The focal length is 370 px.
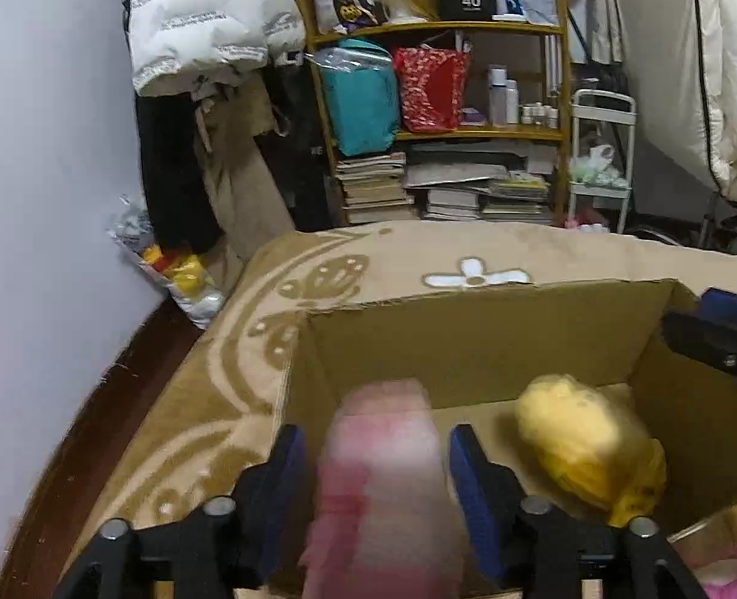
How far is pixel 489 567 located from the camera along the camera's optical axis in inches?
2.32

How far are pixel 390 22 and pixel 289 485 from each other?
3.666 ft

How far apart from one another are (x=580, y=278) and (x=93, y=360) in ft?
3.844

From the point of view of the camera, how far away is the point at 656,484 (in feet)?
0.504

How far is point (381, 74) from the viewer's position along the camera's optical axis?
33.26 inches

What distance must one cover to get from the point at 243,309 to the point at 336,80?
70.6cm

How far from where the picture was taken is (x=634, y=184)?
111.1cm

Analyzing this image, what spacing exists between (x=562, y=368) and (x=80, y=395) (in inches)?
45.16

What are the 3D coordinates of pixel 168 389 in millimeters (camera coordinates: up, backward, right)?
(-92, -355, -217)

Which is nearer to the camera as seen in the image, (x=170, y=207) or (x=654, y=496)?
(x=654, y=496)

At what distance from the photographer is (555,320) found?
0.679ft

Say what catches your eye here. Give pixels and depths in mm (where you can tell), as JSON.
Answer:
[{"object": "open cardboard box", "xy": [480, 331], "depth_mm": 212}, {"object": "pink plastic-wrapped roll", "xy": [380, 519]}]

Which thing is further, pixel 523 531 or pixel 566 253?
pixel 566 253

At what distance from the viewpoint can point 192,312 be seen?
3.620 feet

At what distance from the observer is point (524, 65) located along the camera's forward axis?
38.34 inches

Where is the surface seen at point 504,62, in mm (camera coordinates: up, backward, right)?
(777, -973, 423)

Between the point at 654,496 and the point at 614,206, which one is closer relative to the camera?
the point at 654,496

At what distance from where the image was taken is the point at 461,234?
486 millimetres
